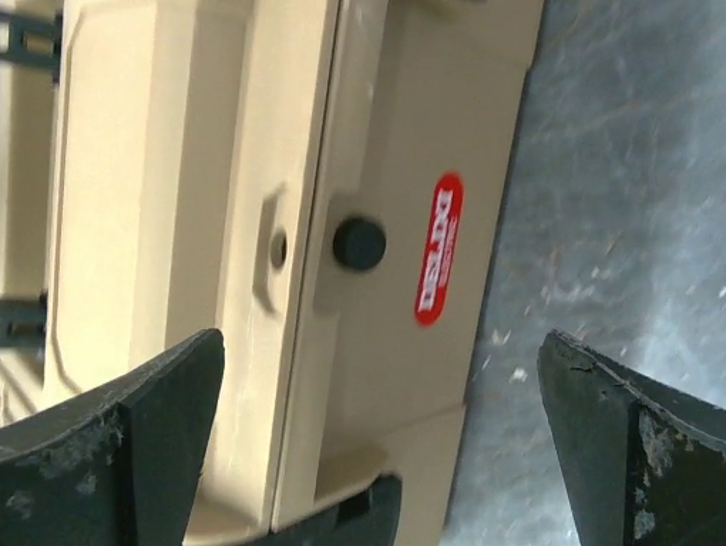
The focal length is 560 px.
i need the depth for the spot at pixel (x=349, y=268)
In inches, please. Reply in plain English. In camera coordinates, the spot at pixel (x=349, y=268) has a depth of 9.0 inches.
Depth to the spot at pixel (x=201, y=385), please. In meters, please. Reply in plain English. From the lens, the spot at pixel (x=201, y=385) is about 0.135 meters away.
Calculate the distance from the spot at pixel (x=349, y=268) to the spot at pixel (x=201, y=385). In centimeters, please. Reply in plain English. Measured in 3D, the distance from the spot at pixel (x=349, y=268) to the spot at pixel (x=201, y=385) is 10.3 centimeters.
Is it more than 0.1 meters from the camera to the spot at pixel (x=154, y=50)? yep
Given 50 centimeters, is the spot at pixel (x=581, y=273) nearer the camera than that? yep
